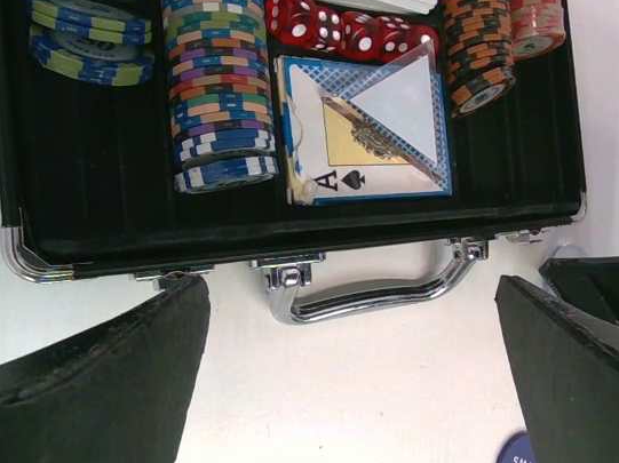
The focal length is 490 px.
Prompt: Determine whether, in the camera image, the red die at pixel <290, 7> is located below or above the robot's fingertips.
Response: above

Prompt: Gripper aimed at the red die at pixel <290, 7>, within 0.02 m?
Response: no

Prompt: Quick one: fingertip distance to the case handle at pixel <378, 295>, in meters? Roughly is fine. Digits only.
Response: 0.11

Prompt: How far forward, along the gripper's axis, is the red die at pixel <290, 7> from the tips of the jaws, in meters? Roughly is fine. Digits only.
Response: 0.12

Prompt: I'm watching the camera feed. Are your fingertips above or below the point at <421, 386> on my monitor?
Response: above

